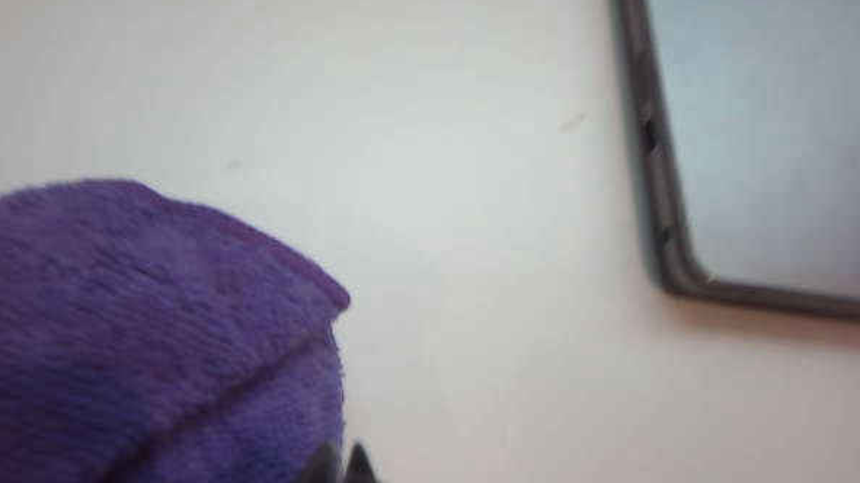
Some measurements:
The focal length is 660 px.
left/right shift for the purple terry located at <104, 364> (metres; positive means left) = 0.05
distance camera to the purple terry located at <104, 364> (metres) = 0.12
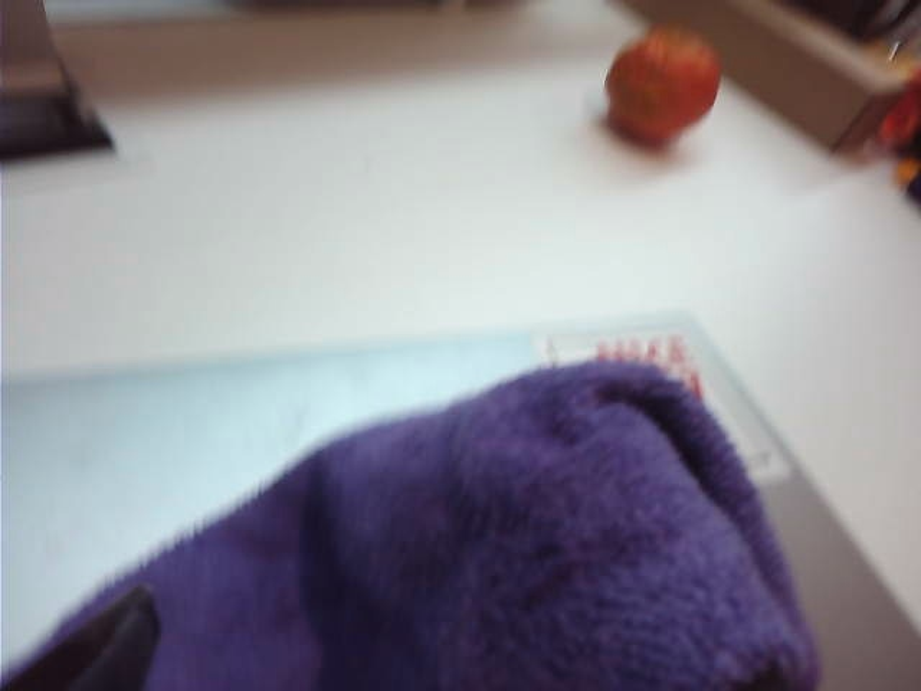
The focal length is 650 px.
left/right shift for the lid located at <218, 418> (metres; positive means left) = 0.08
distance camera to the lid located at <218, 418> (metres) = 0.22
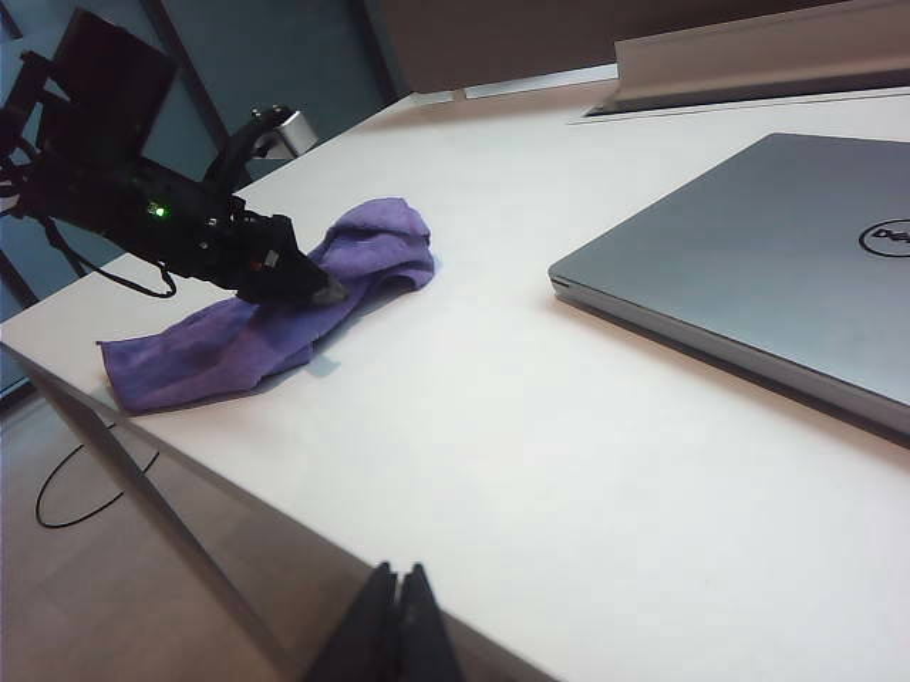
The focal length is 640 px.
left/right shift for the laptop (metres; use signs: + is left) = -0.17
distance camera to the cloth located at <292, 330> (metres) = 0.47
